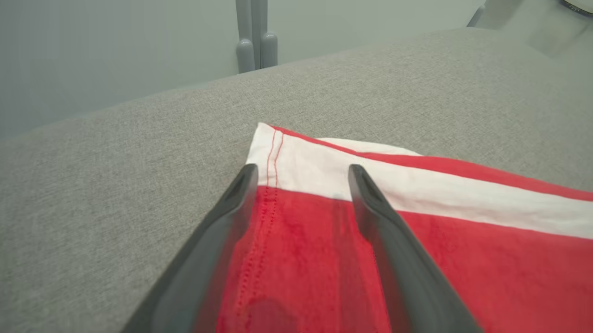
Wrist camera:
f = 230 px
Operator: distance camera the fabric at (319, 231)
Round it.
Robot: Close to 11 centimetres.
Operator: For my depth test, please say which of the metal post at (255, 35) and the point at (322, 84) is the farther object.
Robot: I'd go with the metal post at (255, 35).
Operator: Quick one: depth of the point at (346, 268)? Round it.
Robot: Somewhere near 10 centimetres.
